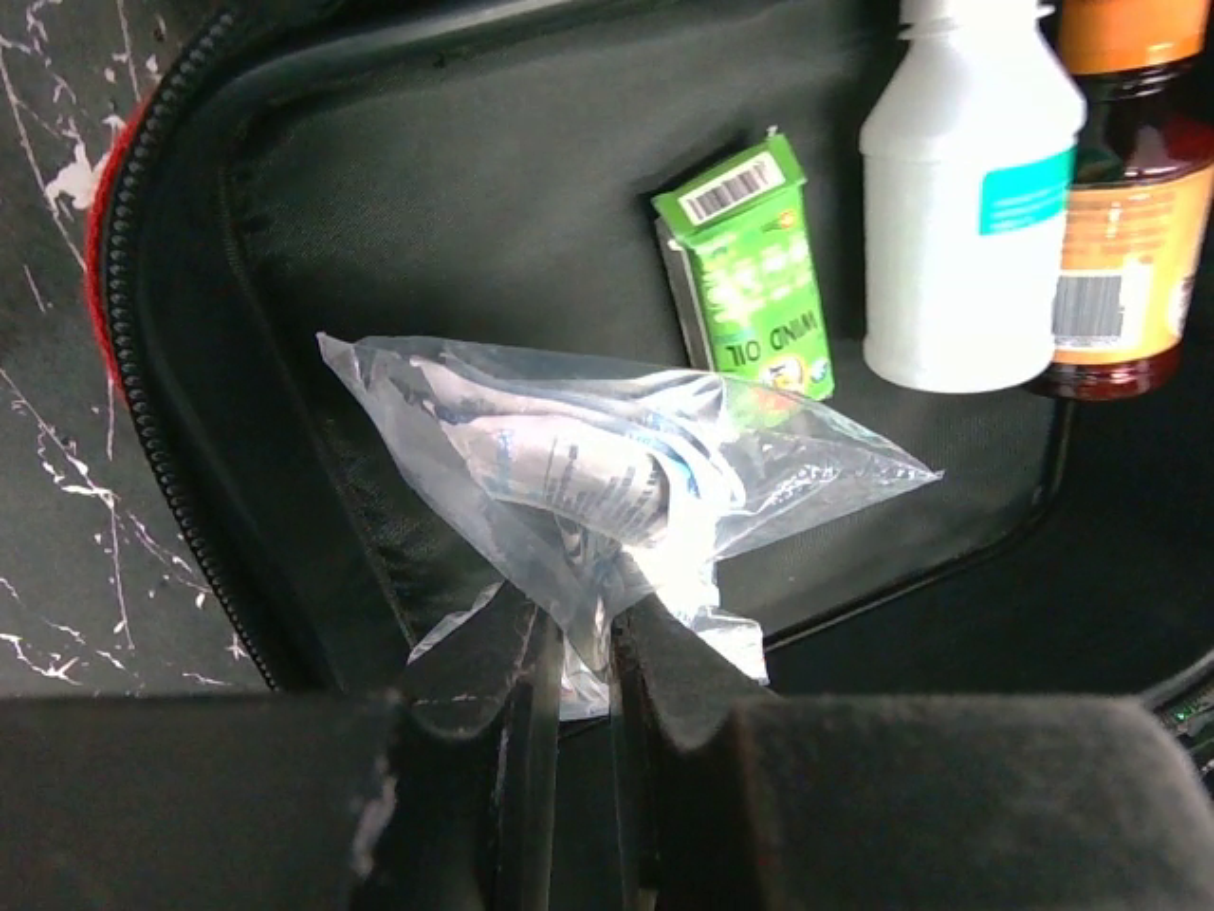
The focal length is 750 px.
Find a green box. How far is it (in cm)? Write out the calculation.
Pixel: (731, 226)
Opposite edges: (672, 286), (813, 265)
Span in pixels = sqrt((813 - 672)^2 + (286 - 265)^2) = 143 px
True span: about 3.4 cm
Distance from the camera = focal length * true span / span in pixels = 750 * 3.4 / 143 = 17.8 cm
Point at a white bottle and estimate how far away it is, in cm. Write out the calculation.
Pixel: (968, 141)
Opposite edges: (865, 196), (1065, 196)
Span in pixels = 1065 - 865 = 200 px
True span: about 4.3 cm
Distance from the camera = focal length * true span / span in pixels = 750 * 4.3 / 200 = 16.1 cm
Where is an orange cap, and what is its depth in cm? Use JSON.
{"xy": [1106, 37], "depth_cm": 16.7}
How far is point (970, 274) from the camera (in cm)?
16.8
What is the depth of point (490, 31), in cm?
9.2
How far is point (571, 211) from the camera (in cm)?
17.7
